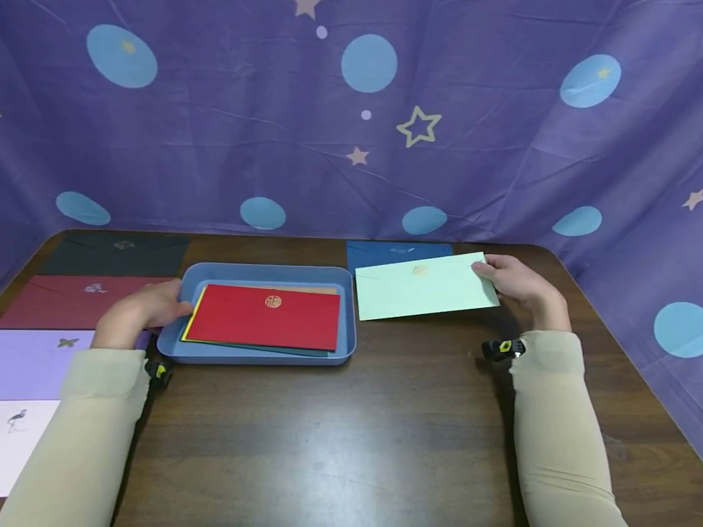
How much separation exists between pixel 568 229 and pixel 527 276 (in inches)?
11.84

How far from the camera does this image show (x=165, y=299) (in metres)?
0.45

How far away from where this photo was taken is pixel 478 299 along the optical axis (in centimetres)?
55.9

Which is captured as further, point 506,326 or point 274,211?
point 274,211

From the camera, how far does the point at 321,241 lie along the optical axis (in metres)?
0.71

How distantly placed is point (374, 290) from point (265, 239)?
0.26m

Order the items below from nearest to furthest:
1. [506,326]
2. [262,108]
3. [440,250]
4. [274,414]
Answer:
[274,414] → [262,108] → [506,326] → [440,250]

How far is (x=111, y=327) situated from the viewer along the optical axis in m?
0.39

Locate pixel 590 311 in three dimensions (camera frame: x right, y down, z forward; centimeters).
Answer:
(43.6, 9.8, 64.5)

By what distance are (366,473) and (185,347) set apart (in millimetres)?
300

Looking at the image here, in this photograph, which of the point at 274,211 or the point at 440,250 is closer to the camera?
the point at 274,211

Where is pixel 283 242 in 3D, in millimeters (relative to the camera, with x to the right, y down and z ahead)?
(-139, -47, 706)

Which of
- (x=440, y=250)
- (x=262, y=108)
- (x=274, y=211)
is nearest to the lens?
(x=262, y=108)

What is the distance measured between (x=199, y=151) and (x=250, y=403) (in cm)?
41.9

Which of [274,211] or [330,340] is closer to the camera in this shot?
[330,340]

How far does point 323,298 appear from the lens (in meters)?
0.58

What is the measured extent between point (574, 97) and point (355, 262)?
438mm

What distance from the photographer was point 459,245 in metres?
0.80

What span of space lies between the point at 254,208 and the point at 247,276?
0.15m

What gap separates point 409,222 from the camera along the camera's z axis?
2.239 feet

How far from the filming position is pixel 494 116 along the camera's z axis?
1.704ft

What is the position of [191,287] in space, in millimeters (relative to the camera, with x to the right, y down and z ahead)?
(-253, 43, 545)

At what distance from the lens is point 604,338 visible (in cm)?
60.0
